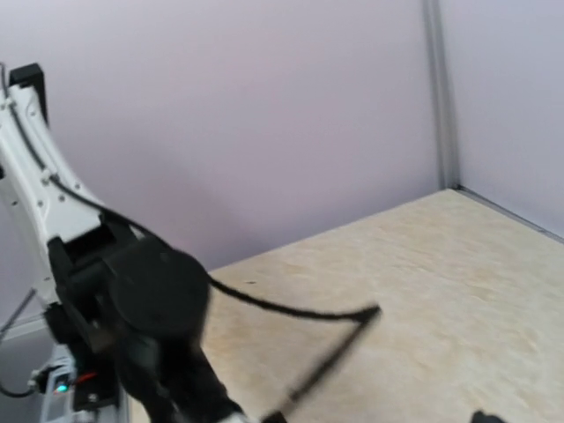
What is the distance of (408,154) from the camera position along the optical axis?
957 millimetres

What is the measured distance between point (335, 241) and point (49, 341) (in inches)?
21.70

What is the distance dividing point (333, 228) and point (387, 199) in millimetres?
139

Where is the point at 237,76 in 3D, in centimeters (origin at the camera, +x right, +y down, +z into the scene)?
(-7.2, -24.2, 78.3)

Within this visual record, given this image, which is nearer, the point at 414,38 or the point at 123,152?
the point at 123,152

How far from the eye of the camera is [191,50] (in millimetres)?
743

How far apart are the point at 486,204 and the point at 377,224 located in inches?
9.48

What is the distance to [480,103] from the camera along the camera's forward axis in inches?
32.74

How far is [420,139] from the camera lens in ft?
3.136

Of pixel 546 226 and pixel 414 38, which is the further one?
pixel 414 38

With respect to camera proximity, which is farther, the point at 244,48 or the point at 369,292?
the point at 244,48

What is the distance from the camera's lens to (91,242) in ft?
1.092

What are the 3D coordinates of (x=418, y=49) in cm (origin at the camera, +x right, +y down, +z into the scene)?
(29.2, -33.7, 88.2)

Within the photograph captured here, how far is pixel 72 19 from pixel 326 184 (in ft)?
1.848

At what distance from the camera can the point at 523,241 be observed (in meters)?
0.701

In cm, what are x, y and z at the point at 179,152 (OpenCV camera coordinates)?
(-17.7, -10.8, 79.6)

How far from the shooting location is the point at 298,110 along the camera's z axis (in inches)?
33.11

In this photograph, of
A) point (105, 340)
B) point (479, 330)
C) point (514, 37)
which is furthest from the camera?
point (514, 37)

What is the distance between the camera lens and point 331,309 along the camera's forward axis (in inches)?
25.89

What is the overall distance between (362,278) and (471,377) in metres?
0.265

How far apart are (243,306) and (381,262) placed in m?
0.240

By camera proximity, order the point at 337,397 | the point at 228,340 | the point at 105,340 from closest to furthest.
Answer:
the point at 105,340 → the point at 337,397 → the point at 228,340

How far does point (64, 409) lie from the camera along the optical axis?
0.559 metres
